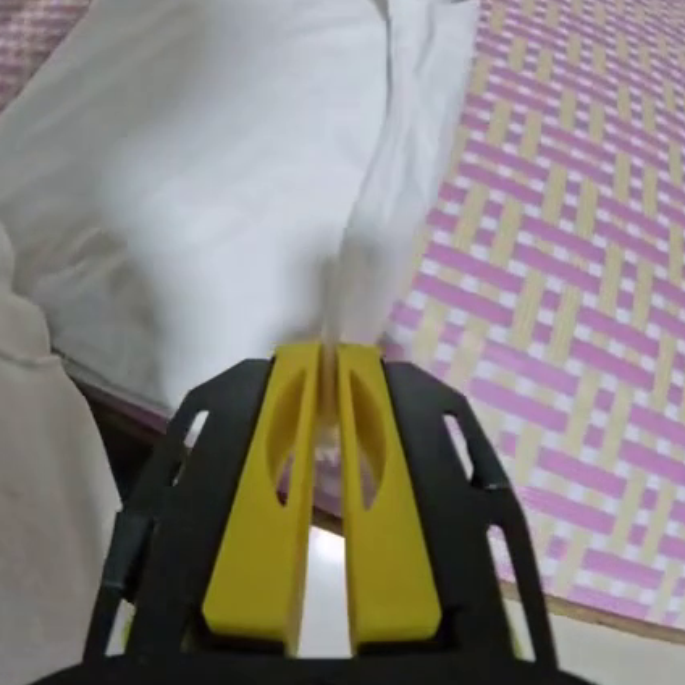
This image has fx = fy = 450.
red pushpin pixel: not in this picture
mat in view: yes
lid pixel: no lid in view
